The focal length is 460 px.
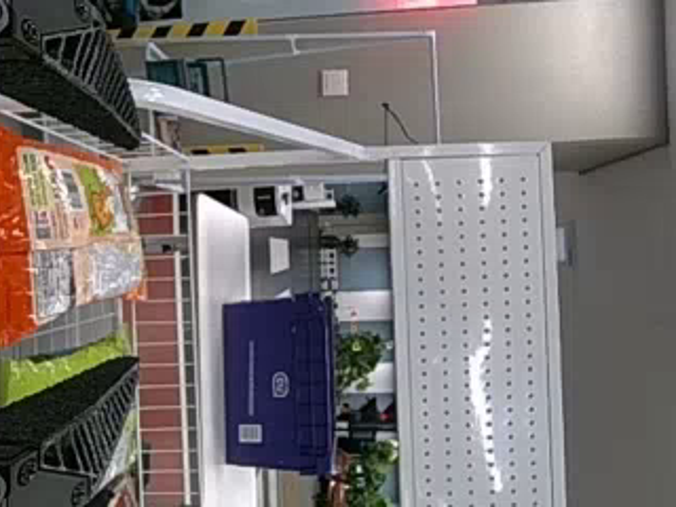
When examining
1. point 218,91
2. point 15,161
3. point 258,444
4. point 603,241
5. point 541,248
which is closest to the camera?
point 15,161

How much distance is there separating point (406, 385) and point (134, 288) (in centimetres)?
32.9

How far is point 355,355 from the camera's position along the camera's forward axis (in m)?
9.02

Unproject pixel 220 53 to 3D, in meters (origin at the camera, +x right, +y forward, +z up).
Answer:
(-0.577, 2.208, 0.980)

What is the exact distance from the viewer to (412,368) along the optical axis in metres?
0.55

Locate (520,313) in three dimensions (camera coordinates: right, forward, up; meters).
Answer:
(0.212, 0.541, -0.070)

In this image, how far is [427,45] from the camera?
2.17 metres

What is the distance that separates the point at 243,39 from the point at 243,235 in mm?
1065

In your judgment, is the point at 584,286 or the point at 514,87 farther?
the point at 584,286

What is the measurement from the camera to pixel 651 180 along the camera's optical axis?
2287 millimetres

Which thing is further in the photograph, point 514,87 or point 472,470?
point 514,87

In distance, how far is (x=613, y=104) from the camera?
2.15 m

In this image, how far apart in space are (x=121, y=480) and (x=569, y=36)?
97.05 inches

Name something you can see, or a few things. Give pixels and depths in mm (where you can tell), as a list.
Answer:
- orange bag (49, 239): 329 mm
- green bag (49, 370)

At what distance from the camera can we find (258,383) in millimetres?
1389

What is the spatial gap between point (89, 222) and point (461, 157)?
1.274 ft

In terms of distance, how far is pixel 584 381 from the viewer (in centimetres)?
293.1

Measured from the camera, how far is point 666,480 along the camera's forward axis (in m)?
2.22
